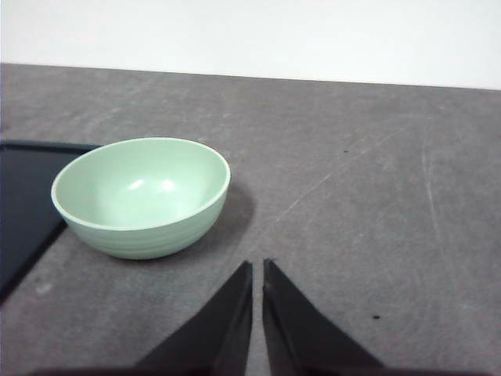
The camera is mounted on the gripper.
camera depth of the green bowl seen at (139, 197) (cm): 35.0
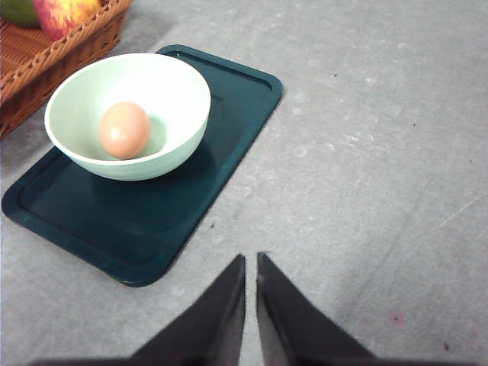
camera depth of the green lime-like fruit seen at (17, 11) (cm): 40.0
